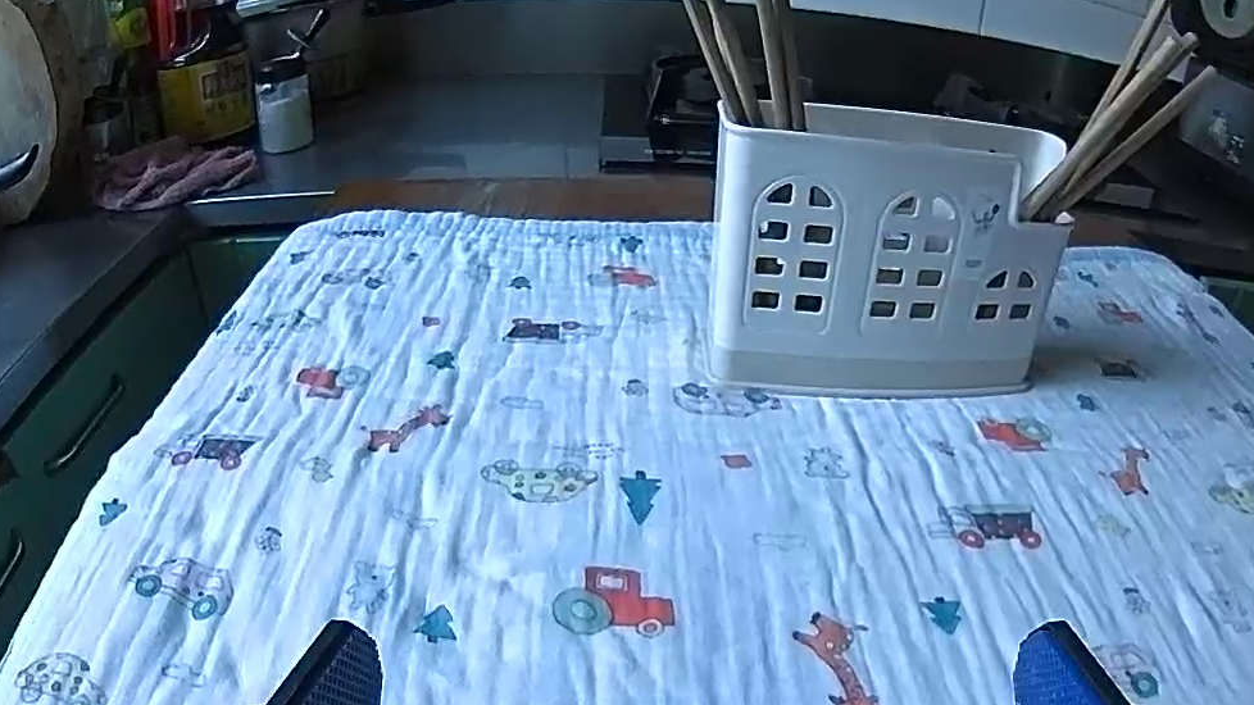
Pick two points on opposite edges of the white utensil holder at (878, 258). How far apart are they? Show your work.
Physical size: about 15.6 cm
Edges: (883, 394), (898, 112)
Size in pixels = sqrt((898 - 883)^2 + (394 - 112)^2) = 282 px
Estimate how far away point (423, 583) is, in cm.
29.6
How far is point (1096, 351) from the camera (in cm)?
49.2
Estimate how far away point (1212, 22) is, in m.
0.97
